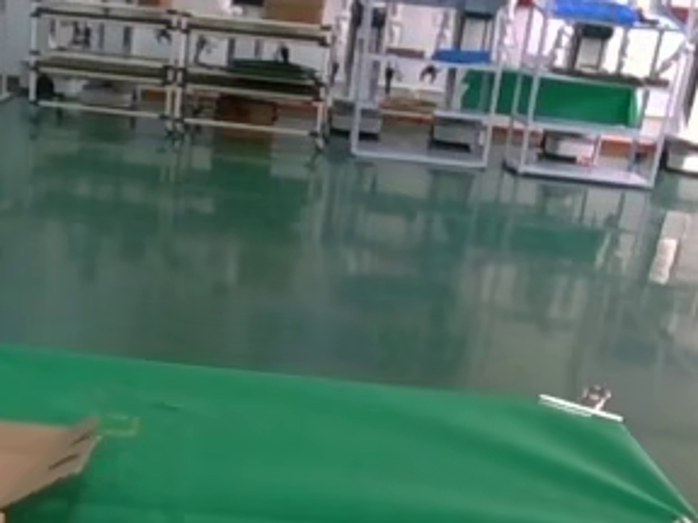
Depth estimate for the spot at column 413, row 119, please.
A. 4.06 m B. 6.13 m
B
Estimate the distance between the camera and the spot at column 151, row 480.
A. 0.63 m B. 1.54 m C. 0.99 m D. 0.41 m
A
How far is it from the spot at column 398, row 458 over to the spot at column 413, row 119?
A. 3.03 m B. 5.52 m C. 1.66 m
B
The spot at column 180, row 182 — depth?
A. 4.82 m B. 20.30 m C. 9.89 m
A
The spot at column 565, row 369 or the spot at column 420, row 507: which one is farther away from the camera?
A. the spot at column 420, row 507 B. the spot at column 565, row 369
B
